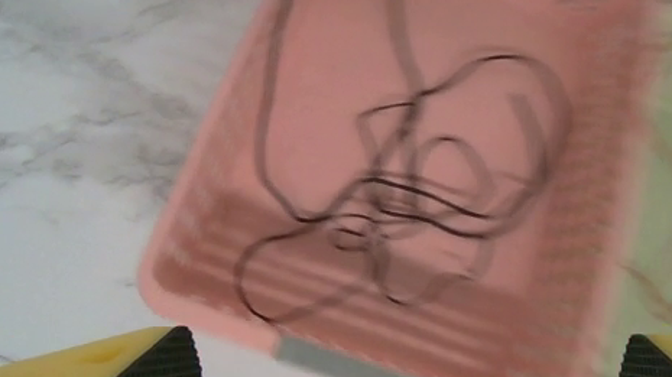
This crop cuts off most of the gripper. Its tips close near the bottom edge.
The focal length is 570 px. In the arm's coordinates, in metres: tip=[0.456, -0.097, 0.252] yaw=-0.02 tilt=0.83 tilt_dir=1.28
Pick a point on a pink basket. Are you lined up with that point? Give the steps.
Pink basket: at (596, 130)
Going straight down, the gripper lands at: (307, 354)
Gap right in the picture ≈ 0.171 m
Gap up in the picture ≈ 0.134 m
Picture right, in the arm's axes = (cos(yaw), sin(yaw)) = (cos(-0.02), sin(-0.02)) = (1.000, -0.020)
Picture up, in the arm's axes = (-sin(yaw), cos(yaw)) = (0.020, 1.000)
Move = gap right × picture right + gap up × picture up = 0.171 × (1.000, -0.020) + 0.134 × (0.020, 1.000) = (0.174, 0.131) m
New position = tip + move = (0.456, -0.097) + (0.174, 0.131) = (0.630, 0.034) m
Length of the move = √(0.174² + 0.131²) = 0.218 m
Lined up (within 0.02 m)? 0.218 ≥ 0.02, so no
